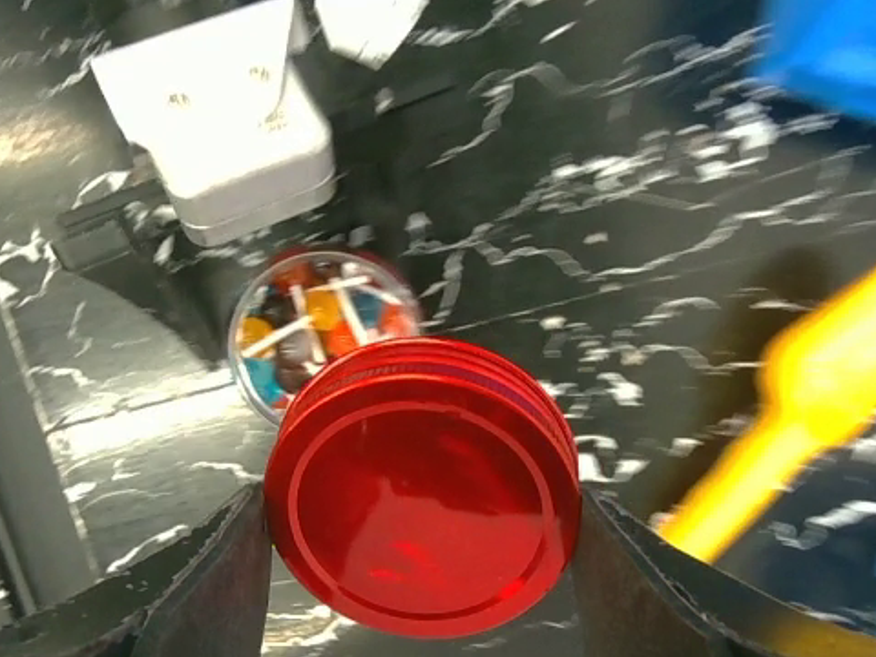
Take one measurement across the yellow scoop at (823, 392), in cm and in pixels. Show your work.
Actual size ≈ 6.4 cm
Edges: (775, 337), (858, 432)
Apparent size = √((858 − 775)² + (432 − 337)²) = 126 px
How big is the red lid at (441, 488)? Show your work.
Actual size ≈ 6.0 cm
Edges: (265, 488), (577, 488)
Apparent size = 577 − 265 = 312 px
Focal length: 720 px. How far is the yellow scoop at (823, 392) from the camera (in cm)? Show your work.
Distance from the camera = focal length × actual size ÷ apparent size = 720 × 6.4 ÷ 126 = 36.6 cm
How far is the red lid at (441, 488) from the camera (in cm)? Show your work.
Distance from the camera = focal length × actual size ÷ apparent size = 720 × 6.0 ÷ 312 = 13.8 cm
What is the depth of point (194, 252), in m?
0.340
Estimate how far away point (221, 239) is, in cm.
18.5
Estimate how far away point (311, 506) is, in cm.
14.1
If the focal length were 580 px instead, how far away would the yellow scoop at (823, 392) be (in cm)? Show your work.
Distance from the camera = focal length × actual size ÷ apparent size = 580 × 6.4 ÷ 126 = 29.5 cm
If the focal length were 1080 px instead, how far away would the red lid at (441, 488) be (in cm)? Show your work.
Distance from the camera = focal length × actual size ÷ apparent size = 1080 × 6.0 ÷ 312 = 20.8 cm
